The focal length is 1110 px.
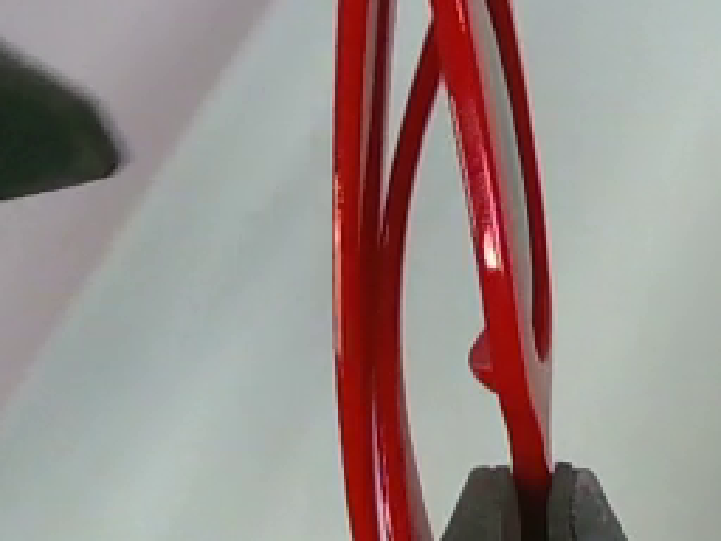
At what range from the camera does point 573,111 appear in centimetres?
63.1

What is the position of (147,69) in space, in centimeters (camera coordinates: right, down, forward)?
(-14.8, -14.2, 84.1)

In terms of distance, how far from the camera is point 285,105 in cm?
77.2

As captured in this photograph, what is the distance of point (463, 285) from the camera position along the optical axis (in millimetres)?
617

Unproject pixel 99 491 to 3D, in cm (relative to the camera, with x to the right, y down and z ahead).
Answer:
(-15.7, 13.7, 69.9)

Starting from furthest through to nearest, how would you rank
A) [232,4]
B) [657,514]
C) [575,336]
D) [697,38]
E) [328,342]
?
[232,4] → [328,342] → [697,38] → [575,336] → [657,514]

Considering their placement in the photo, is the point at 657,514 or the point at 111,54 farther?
the point at 111,54

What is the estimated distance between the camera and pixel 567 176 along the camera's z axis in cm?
61.3

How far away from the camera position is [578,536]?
111 millimetres

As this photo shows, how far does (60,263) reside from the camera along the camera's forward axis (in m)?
0.839

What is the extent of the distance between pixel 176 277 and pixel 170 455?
12.8cm

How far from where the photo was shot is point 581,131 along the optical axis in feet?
2.036

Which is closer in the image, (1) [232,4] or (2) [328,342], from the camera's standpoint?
(2) [328,342]

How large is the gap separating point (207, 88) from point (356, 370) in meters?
0.754

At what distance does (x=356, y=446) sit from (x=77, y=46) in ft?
2.307

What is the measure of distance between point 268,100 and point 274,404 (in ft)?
0.769

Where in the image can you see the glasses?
[483, 184]

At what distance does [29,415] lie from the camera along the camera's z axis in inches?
30.26
